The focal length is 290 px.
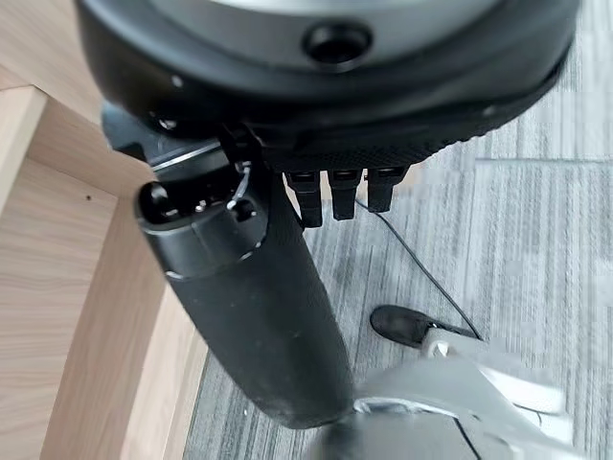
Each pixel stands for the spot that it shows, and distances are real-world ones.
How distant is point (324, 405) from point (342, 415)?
0.051 ft

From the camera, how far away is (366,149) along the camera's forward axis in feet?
0.216

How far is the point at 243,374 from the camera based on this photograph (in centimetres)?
8.8

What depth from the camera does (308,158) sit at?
0.229 feet

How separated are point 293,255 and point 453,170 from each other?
0.648 meters

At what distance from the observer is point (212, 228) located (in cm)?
6.3

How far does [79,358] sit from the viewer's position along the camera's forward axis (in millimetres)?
667

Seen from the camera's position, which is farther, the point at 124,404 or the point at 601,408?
the point at 124,404

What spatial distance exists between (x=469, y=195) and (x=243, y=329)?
2.111 feet

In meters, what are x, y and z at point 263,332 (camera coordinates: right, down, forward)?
(-0.011, 0.025, 0.079)

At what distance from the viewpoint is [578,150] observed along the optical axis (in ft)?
1.843

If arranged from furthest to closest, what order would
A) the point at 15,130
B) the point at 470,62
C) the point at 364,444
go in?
1. the point at 15,130
2. the point at 364,444
3. the point at 470,62

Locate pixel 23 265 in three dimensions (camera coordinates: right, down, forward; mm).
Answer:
(-539, 52, 555)

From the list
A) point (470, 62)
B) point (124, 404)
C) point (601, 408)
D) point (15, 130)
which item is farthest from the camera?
point (124, 404)

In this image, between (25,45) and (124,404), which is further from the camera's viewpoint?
(124,404)

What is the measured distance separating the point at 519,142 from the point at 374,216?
0.322 metres

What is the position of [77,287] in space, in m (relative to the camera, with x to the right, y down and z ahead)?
(-0.515, 0.111, 0.659)

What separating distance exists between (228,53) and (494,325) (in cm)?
64.7

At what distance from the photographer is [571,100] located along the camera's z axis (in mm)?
582

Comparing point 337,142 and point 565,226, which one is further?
point 565,226

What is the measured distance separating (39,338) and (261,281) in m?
0.774

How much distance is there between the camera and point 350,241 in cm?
65.4

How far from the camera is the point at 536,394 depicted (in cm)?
23.5
